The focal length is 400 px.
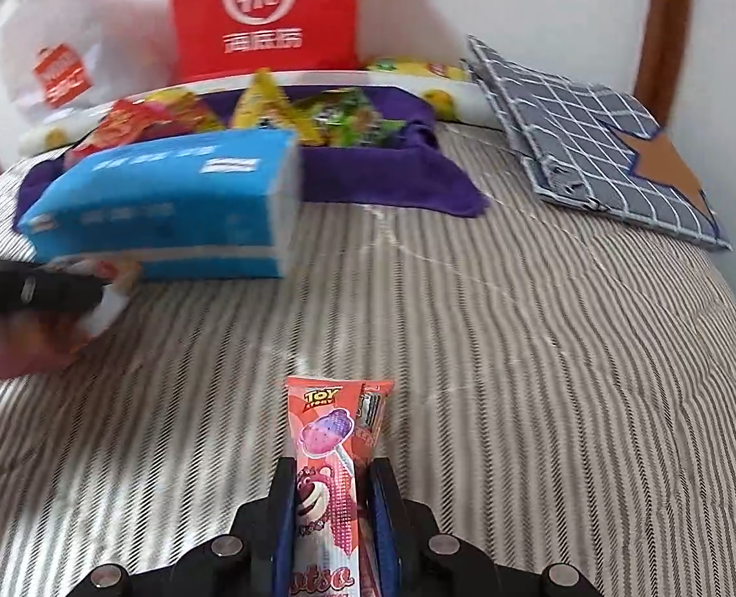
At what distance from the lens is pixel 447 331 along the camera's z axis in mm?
186

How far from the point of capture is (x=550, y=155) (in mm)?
292

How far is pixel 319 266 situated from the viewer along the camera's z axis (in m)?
0.217

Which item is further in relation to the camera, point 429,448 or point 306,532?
point 429,448

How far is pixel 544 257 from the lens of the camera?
0.795ft

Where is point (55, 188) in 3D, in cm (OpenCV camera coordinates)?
(-18.0, -7.6, 17.8)

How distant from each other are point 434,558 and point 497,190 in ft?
0.963

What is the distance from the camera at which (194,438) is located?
5.38 inches

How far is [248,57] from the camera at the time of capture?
0.422m

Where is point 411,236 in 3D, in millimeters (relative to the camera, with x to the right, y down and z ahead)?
(27, -39, 245)

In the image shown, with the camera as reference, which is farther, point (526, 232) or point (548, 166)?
point (548, 166)

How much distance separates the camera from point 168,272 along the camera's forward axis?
199mm

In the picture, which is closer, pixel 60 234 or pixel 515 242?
pixel 60 234

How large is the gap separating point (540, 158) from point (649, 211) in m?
0.113

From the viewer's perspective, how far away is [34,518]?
99 millimetres

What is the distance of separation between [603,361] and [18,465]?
0.950 feet

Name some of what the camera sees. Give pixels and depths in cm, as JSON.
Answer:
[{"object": "checked grey cloth", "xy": [598, 121], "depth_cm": 40.2}]

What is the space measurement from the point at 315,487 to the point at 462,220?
8.40 inches
